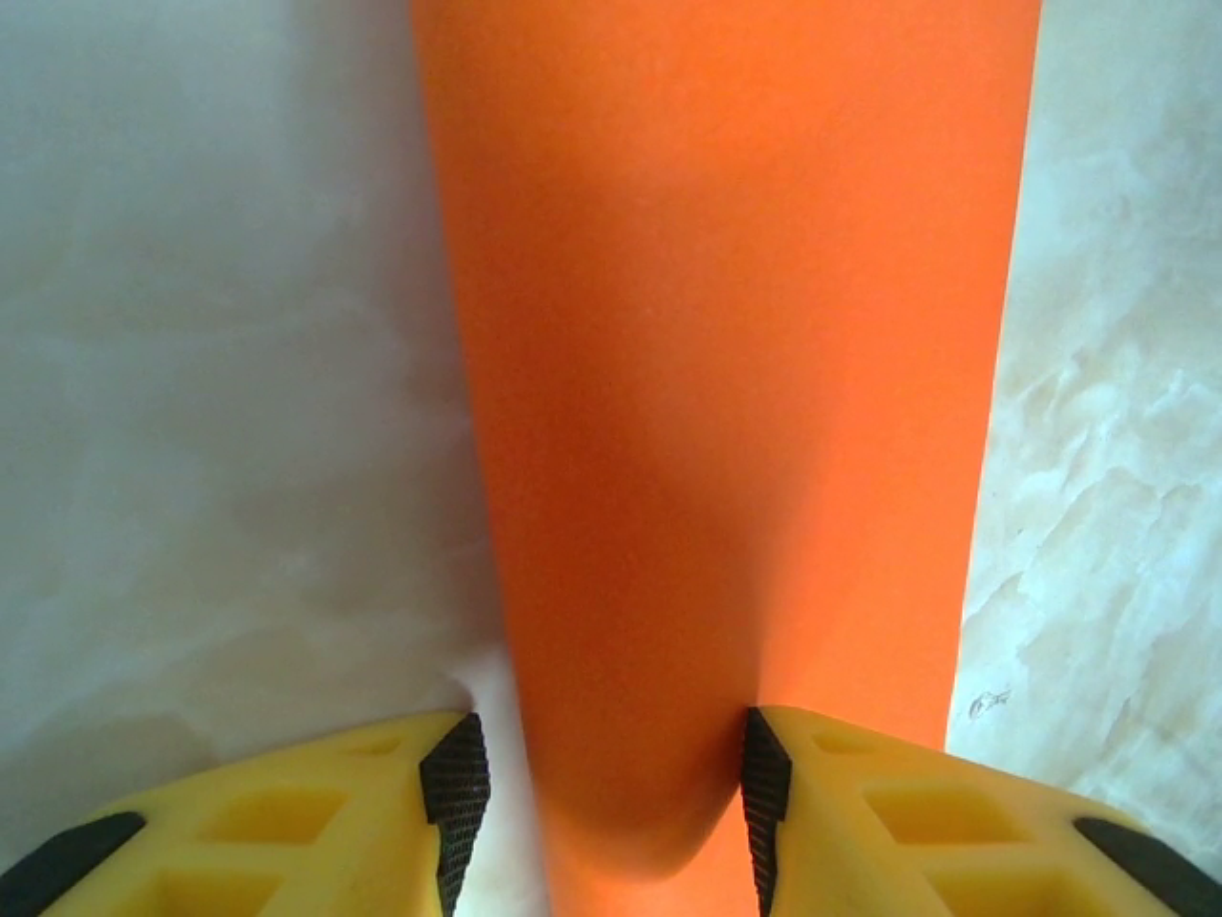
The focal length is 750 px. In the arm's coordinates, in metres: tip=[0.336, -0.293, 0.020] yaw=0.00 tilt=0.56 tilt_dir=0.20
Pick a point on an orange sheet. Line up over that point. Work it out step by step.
Orange sheet: at (732, 214)
Where the gripper would land: (604, 739)
Offset right in the image ≈ 0.017 m
Offset up in the image ≈ 0.062 m
Image right, in the arm's axes = (cos(yaw), sin(yaw)) = (cos(0.00), sin(0.00)) = (1.000, 0.000)
Image up, in the arm's axes = (-sin(yaw), cos(yaw)) = (0.000, 1.000)
Move = offset right * image right + offset up * image up = 0.017 * (1.000, 0.000) + 0.062 * (0.000, 1.000) = (0.017, 0.062) m
Goal = tip + move = (0.336, -0.293) + (0.017, 0.062) = (0.353, -0.231) m
Distance to move = sqrt(0.017^2 + 0.062^2) = 0.064 m
Lined up already (within 0.02 m)? 0.064 >= 0.02, so no
